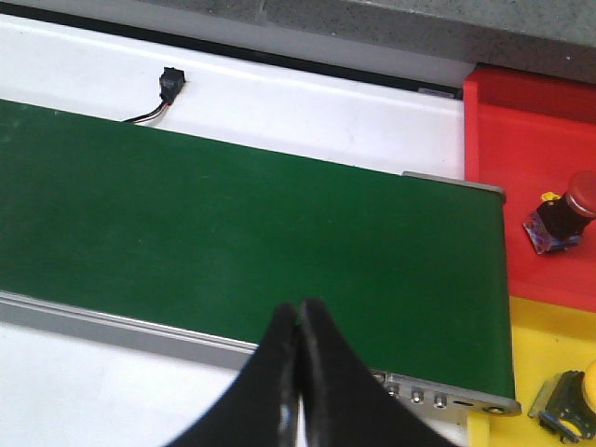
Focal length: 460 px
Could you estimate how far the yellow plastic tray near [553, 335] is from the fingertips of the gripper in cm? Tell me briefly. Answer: approx 31.9 cm
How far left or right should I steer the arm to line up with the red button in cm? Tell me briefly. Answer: About 20.9 cm to the right.
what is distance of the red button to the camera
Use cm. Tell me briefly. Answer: 34.5 cm, roughly.
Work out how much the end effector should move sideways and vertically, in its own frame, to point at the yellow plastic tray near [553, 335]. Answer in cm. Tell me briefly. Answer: Shift 19.6 cm to the right and 14.4 cm down.
